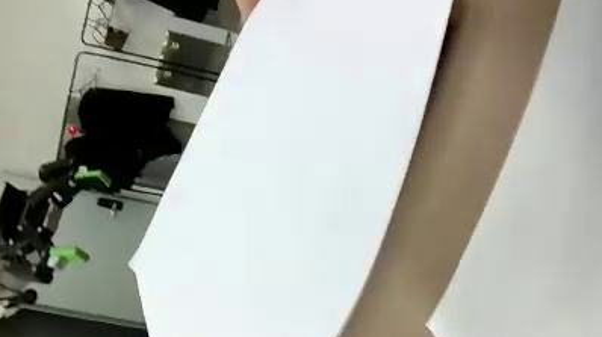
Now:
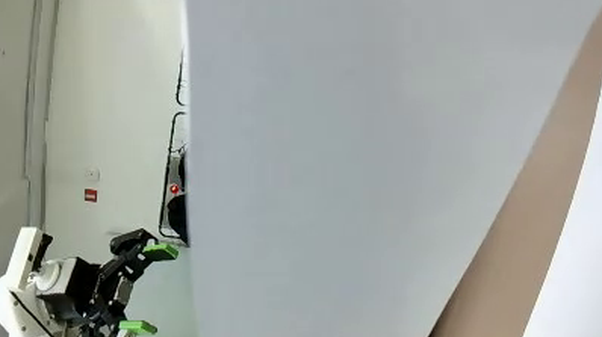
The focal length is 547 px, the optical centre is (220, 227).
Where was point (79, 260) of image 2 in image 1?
[8, 186]
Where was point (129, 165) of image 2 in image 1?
[28, 104]
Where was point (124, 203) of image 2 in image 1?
[21, 141]
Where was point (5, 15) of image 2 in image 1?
out of view
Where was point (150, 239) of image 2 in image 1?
[81, 166]
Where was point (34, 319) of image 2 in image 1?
out of view
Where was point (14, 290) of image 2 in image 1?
out of view
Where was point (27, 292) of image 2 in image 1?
out of view
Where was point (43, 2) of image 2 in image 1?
out of view
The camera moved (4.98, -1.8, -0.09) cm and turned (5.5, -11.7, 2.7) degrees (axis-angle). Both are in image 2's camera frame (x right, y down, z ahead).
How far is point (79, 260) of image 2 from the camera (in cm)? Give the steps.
In image 1: (8, 186)
Lens distortion: too large to triangulate
Depth by eye ≈ 63.1 cm
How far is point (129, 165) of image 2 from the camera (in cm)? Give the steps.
In image 1: (28, 104)
Lens distortion: too large to triangulate
Depth by eye ≈ 489.6 cm
